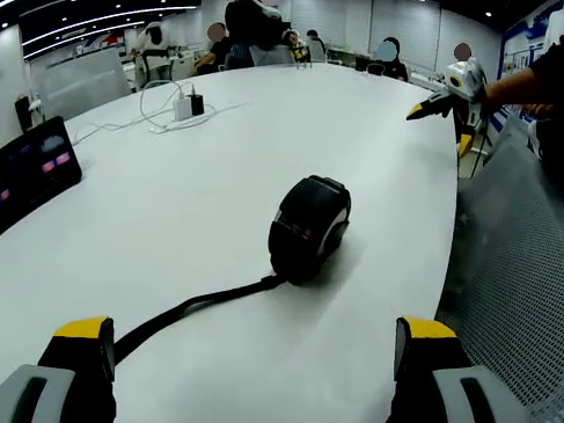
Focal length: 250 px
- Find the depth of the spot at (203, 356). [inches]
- The spot at (203, 356) sits about 6.3 in away.
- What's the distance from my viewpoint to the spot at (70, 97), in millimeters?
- It's about 673 mm away.
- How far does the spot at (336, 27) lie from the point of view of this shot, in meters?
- About 4.527 m.
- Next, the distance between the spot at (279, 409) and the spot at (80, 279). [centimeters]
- Best guess: 23.6 cm.
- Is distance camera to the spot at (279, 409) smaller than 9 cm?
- nope
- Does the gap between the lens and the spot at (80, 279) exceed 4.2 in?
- yep
